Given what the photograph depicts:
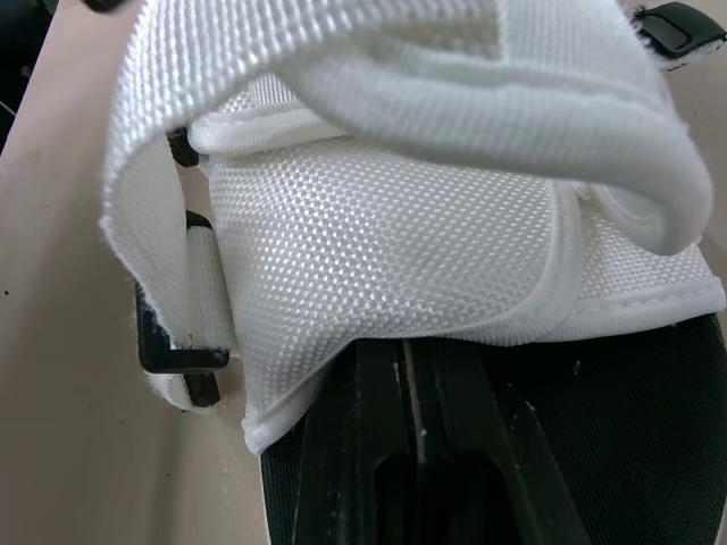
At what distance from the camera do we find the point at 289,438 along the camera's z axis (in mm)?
79

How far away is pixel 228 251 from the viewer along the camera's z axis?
8.3 centimetres

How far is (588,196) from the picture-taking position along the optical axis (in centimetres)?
8.1

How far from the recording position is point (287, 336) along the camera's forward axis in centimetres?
6.9

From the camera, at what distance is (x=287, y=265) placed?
7.4cm

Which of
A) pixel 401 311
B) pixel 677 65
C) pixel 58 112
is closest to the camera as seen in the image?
pixel 401 311

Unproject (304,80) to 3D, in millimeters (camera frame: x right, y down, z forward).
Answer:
(-7, -22, 52)

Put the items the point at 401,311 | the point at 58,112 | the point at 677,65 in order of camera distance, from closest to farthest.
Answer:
the point at 401,311, the point at 677,65, the point at 58,112

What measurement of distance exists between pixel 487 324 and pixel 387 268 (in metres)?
0.02

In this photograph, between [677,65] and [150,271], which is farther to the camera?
[677,65]

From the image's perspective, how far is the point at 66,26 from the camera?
0.806ft

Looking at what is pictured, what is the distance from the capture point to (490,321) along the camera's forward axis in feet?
0.22

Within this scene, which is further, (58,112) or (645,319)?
(58,112)

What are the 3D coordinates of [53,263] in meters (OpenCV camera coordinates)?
(-0.099, -0.002, 0.144)

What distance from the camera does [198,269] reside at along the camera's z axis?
8.2cm

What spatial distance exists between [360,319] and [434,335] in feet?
0.04

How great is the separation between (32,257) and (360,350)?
0.454 ft

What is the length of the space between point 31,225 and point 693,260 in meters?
0.19

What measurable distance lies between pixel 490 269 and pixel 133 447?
9.1 centimetres

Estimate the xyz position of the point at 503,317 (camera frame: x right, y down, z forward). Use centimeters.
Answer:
(2.2, 0.7, 6.8)

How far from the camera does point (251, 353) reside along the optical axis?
7.6 cm

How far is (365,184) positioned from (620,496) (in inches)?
2.72
